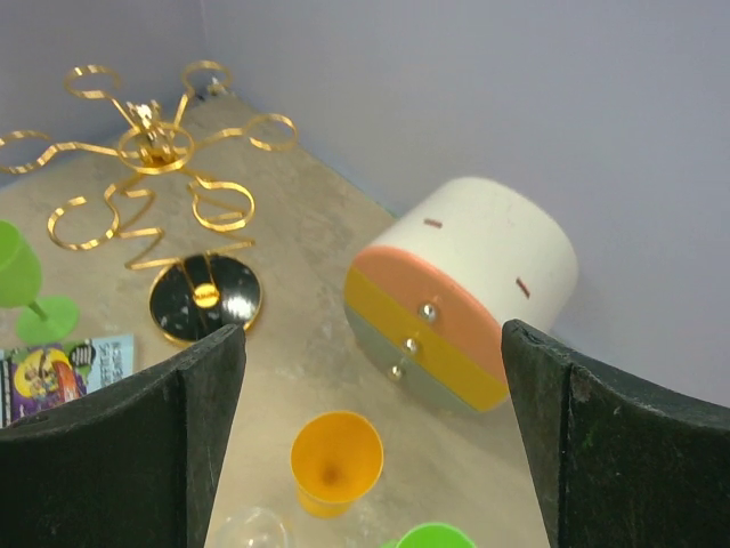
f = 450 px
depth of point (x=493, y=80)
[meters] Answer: Estimated at 0.555 m.
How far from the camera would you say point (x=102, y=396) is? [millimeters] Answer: About 87 mm.
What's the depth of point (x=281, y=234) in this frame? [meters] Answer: It's about 0.744 m away.
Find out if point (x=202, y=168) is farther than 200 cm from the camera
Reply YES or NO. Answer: NO.
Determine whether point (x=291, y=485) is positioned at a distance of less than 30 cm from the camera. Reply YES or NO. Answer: NO.
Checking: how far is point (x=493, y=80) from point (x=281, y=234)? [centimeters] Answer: Just about 39.7 cm.
